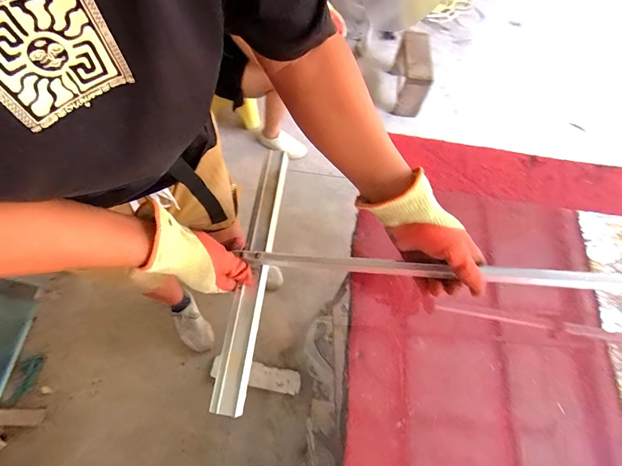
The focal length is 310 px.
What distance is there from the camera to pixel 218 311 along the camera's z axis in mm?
1242

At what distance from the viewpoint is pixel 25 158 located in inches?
9.85

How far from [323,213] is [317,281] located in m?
0.356

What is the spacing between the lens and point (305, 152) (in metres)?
1.561

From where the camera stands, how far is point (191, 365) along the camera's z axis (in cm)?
120.6

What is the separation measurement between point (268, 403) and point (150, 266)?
98.3cm

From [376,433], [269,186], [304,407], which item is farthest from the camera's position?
[376,433]

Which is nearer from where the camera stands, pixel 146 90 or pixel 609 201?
pixel 146 90

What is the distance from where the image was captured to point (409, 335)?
2306 mm

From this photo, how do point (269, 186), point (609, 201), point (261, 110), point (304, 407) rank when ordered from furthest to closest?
1. point (261, 110)
2. point (304, 407)
3. point (609, 201)
4. point (269, 186)

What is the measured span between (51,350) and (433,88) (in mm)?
2407

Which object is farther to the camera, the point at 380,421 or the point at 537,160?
the point at 380,421

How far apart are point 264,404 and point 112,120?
1167 millimetres

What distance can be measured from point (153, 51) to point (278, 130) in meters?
1.298

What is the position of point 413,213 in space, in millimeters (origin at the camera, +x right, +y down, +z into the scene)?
(129, -25, 393)

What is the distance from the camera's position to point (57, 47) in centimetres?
21.3

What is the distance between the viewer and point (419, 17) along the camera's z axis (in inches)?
76.60

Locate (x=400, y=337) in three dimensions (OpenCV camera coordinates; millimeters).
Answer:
(672, 784, 2321)

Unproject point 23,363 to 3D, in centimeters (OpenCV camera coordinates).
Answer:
(-106.2, 48.1, 114.8)

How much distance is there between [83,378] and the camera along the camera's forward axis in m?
1.161

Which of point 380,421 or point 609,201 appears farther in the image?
point 380,421

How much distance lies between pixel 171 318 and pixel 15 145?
117.0cm

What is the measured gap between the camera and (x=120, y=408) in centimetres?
112.7
